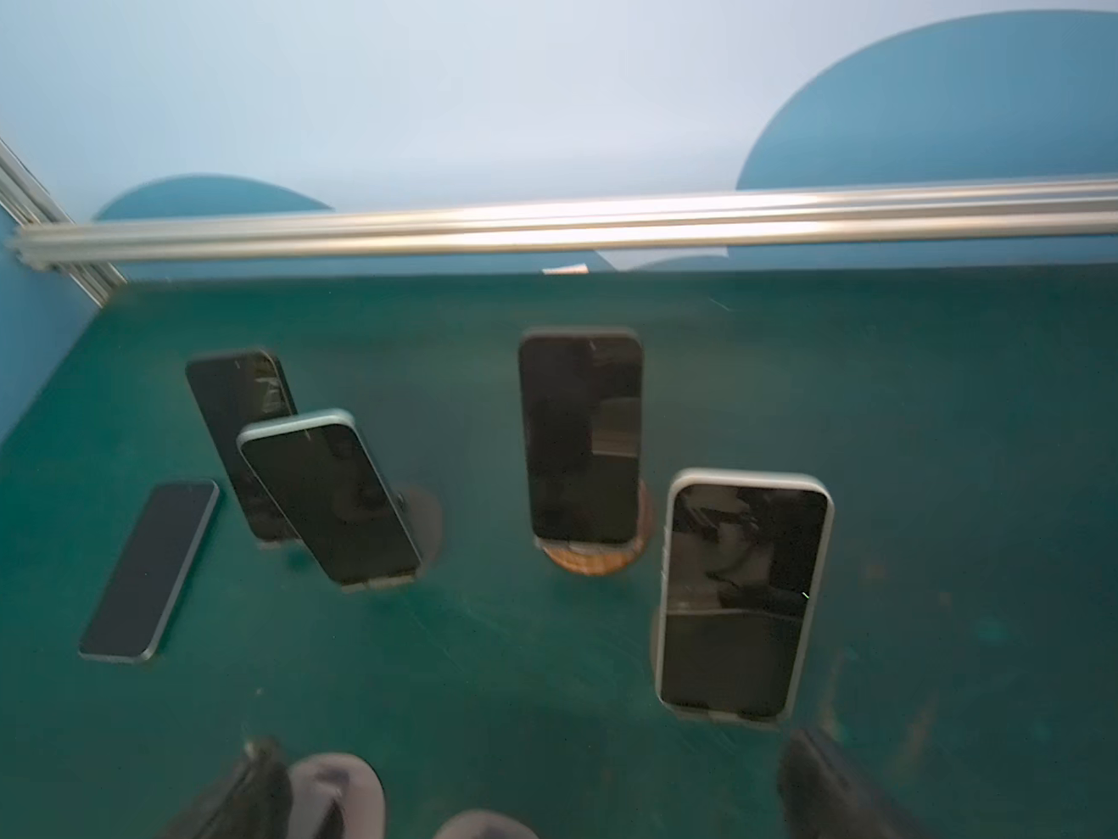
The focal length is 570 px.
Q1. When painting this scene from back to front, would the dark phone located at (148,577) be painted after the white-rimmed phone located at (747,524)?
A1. no

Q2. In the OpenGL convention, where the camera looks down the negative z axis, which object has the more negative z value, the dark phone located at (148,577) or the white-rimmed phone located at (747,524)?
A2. the dark phone

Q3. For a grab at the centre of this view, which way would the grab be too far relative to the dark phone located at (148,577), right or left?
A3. right

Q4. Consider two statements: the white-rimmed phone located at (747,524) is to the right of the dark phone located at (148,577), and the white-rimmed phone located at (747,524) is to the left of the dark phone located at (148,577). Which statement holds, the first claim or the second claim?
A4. the first claim

